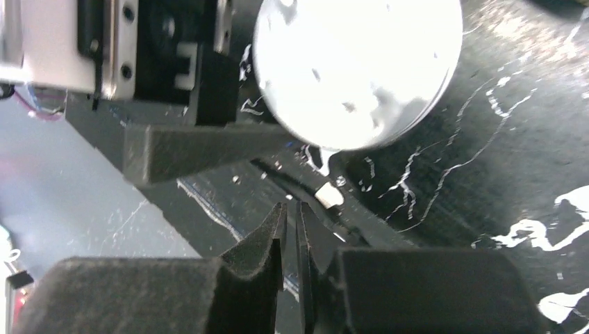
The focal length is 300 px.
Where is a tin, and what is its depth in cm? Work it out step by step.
Pixel: (358, 69)
Edges: (256, 75), (451, 75)
Apparent span = 451 - 256 = 195 px
Physical span ~ 8.1 cm
Distance = focal length * physical span / apparent span = 300 * 8.1 / 195 = 12.5 cm
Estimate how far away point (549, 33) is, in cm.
13.8
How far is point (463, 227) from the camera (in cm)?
17.5
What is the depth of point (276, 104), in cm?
13.7
